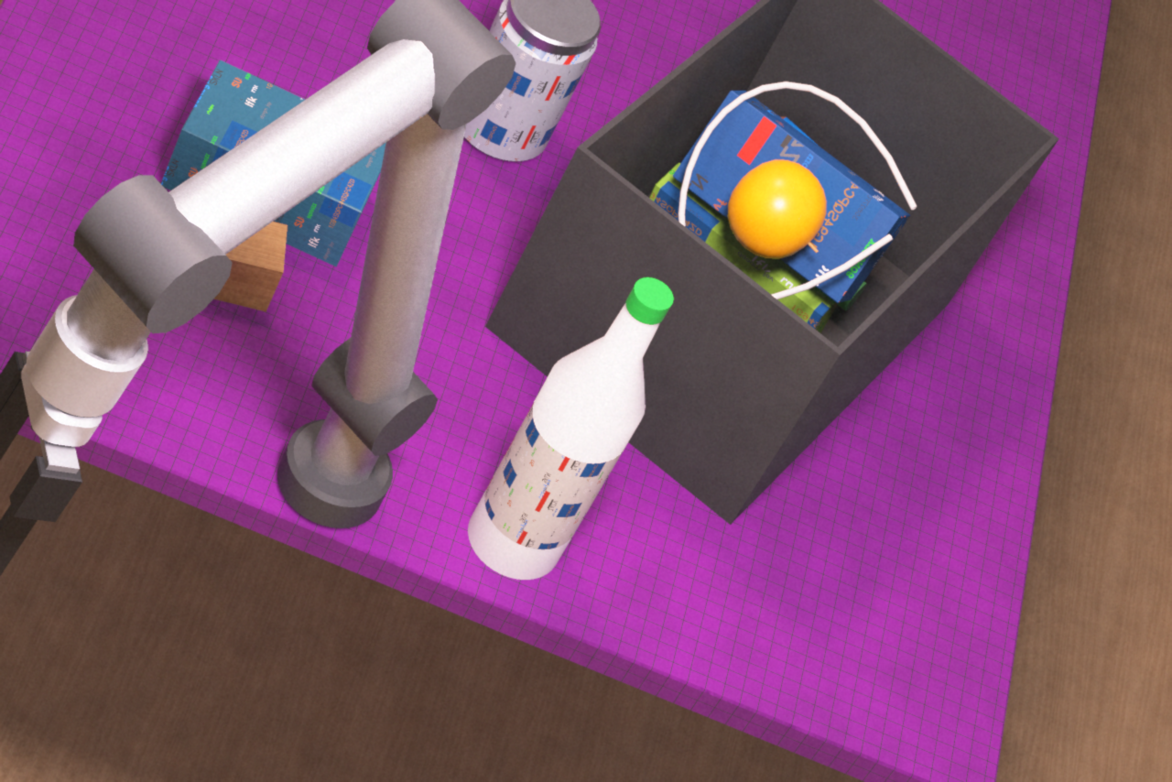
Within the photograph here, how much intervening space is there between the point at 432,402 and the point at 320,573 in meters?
1.16

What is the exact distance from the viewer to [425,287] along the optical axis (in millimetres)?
2274

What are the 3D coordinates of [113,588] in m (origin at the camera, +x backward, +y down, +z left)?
(-3.451, 0.208, 0.498)

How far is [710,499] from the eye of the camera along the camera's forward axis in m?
2.64

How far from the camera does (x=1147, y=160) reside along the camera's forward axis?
4540 millimetres

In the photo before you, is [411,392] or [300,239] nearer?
[411,392]

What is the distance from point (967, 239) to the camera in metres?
2.68

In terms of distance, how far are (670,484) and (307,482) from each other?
0.33 m

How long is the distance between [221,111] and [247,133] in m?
0.03

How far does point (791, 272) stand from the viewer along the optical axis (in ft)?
8.92

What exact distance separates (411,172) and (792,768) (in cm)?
162.8

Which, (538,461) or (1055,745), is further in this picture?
(1055,745)

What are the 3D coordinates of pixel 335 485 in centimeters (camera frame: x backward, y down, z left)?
(-247.2, 7.2, 18.9)

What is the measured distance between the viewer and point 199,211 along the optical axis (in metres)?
1.93

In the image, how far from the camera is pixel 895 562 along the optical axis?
8.789 ft

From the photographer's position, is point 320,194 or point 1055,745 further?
point 1055,745

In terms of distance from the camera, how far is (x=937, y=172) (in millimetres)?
2828
